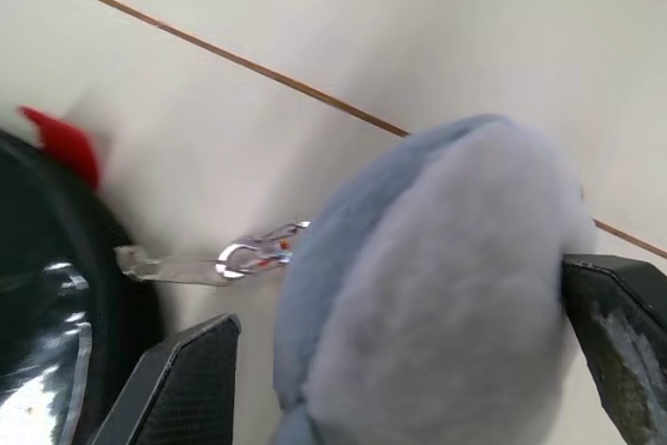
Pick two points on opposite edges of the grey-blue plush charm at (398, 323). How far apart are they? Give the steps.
Physical size ≈ 5.6 cm
Edges: (281, 299), (564, 359)
Size in the image = √((564 − 281)² + (359 − 299)²) = 289 px
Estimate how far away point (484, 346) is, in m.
0.09
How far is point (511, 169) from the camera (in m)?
0.09
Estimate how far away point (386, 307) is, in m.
0.08
